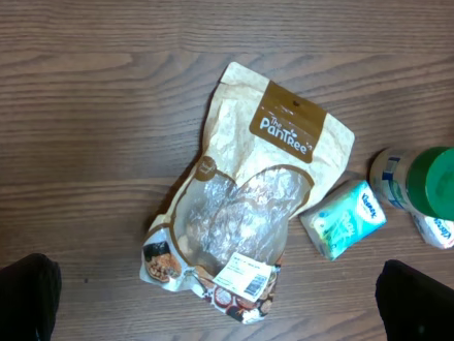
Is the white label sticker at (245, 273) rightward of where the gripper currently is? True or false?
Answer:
true
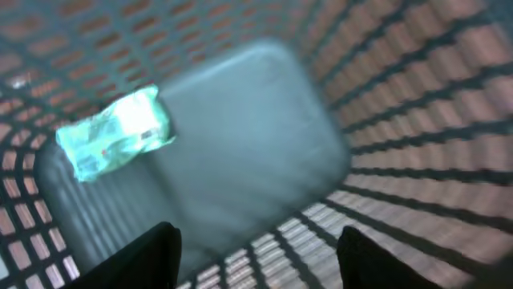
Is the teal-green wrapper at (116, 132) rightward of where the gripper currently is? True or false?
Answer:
false
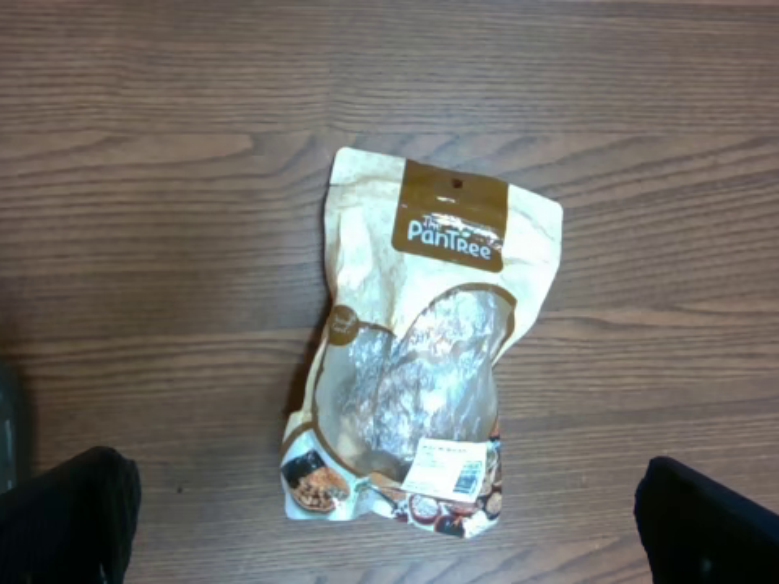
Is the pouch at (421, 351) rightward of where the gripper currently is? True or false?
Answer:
true
